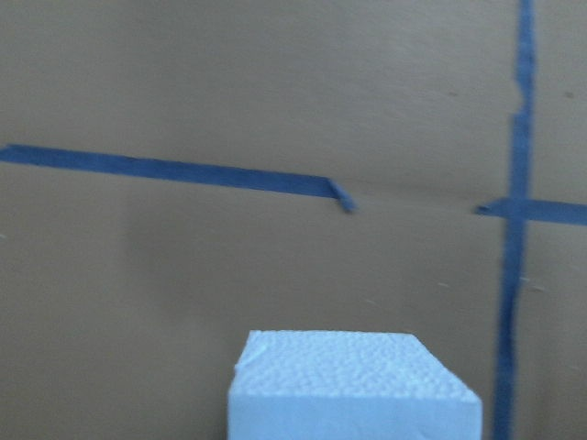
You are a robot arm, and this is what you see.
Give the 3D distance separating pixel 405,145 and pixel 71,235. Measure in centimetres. Just about 17.2 centimetres.
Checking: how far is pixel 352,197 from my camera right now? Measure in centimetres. It's roughly 20.6 centimetres from the lens.
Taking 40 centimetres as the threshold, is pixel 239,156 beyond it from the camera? No.
